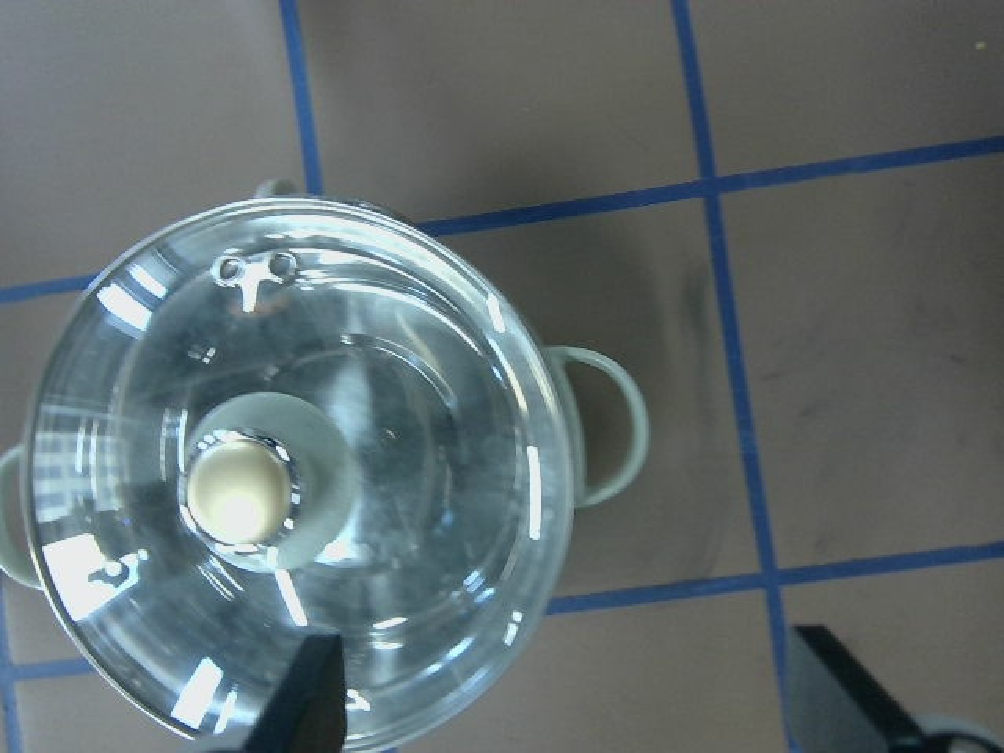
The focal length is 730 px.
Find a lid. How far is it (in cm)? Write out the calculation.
Position in the image: (294, 356)
Endpoints: (28, 444), (572, 497)
Span in pixels = √((572 − 28)² + (497 − 444)²) = 547 px
Physical span ≈ 25.5 cm
Depth = focal length × physical span / span in pixels = 730 × 25.5 / 547 = 34.0 cm
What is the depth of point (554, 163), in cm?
45.2
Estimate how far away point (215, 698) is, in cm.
32.8
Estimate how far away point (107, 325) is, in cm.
34.0
